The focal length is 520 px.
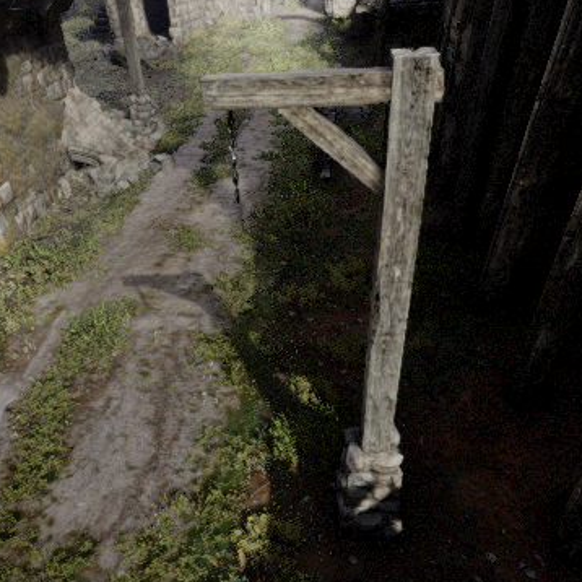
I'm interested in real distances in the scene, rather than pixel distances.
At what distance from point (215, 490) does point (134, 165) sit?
36.7ft

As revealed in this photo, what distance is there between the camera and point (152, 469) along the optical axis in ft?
21.1

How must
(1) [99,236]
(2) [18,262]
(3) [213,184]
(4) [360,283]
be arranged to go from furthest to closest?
(3) [213,184], (1) [99,236], (2) [18,262], (4) [360,283]

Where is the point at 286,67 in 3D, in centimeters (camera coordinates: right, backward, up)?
(-19, -2256, 887)

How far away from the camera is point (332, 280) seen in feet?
32.7

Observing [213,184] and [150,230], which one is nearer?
[150,230]

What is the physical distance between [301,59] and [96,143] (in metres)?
12.0

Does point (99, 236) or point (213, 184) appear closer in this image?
point (99, 236)

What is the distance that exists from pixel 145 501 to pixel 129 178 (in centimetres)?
1039

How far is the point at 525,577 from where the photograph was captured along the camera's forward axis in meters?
5.24

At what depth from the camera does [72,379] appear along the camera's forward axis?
7.99m

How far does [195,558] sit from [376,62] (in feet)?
65.8

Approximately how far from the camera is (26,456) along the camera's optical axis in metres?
6.69

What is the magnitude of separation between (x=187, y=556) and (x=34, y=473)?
2424 mm

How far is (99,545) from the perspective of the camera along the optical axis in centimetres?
553

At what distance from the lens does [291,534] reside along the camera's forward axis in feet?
18.8

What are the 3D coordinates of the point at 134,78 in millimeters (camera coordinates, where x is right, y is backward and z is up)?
(-4781, -16721, 6290)

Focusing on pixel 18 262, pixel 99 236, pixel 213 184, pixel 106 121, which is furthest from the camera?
pixel 106 121

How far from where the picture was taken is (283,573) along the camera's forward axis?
5.26 meters

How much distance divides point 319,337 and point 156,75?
1886cm

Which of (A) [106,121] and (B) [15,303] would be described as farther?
(A) [106,121]

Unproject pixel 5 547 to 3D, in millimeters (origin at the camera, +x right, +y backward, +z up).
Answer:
(-3294, -5594, -2962)

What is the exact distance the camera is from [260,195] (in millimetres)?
13342
